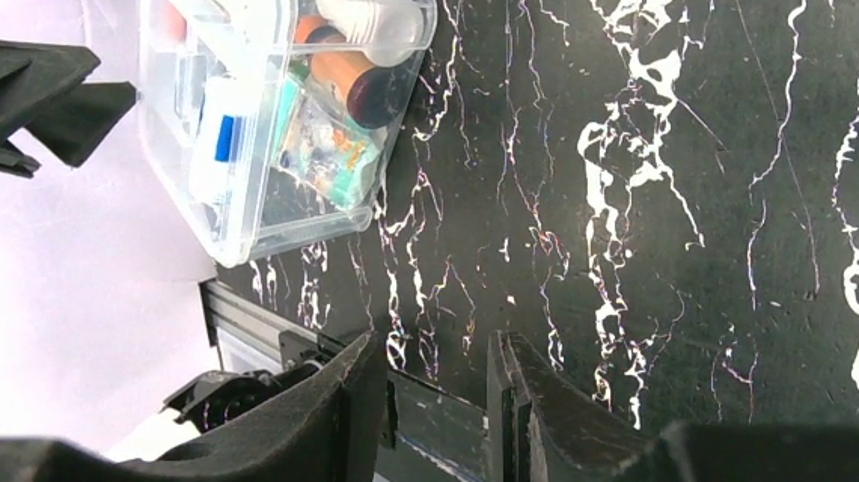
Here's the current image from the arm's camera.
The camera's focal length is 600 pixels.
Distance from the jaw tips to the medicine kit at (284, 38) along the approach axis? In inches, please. about 8.4 inches
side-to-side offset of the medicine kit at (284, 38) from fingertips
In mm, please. left by 85 millimeters
